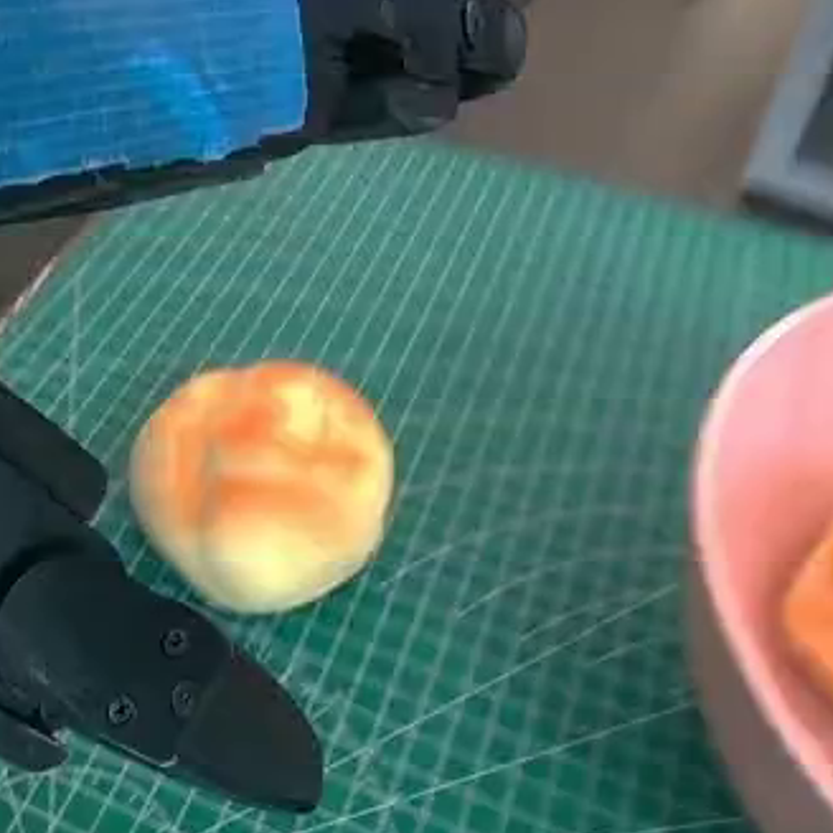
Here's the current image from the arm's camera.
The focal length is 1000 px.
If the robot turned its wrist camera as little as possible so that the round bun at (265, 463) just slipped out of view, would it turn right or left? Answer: right
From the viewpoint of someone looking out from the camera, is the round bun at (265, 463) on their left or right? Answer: left
